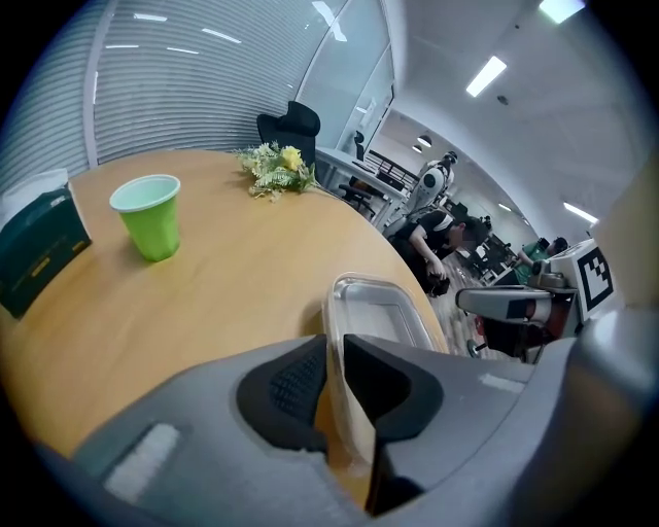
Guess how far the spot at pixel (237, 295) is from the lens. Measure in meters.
~0.146 m
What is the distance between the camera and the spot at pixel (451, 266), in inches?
~117.0 in
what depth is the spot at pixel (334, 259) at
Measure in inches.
~9.8 in
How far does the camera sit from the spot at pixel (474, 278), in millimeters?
~3178 mm
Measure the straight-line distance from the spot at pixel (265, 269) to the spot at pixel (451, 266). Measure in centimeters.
~393.8 cm
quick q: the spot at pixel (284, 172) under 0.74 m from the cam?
Yes
